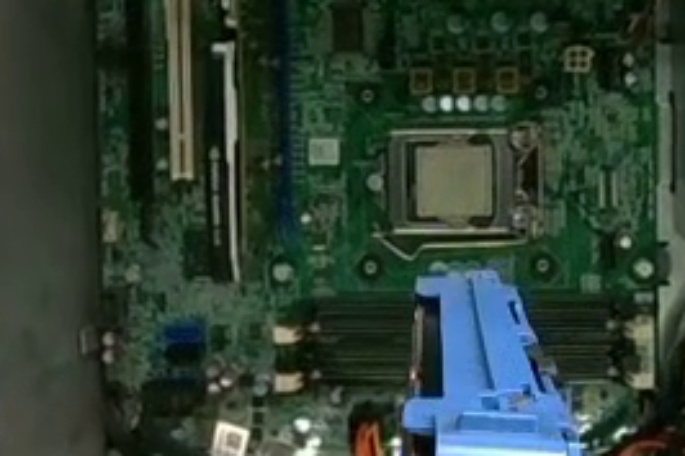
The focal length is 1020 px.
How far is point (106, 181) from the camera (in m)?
0.45
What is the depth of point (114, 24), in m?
0.45
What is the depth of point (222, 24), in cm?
43.9
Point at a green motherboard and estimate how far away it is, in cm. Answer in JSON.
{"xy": [354, 104], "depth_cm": 44.3}
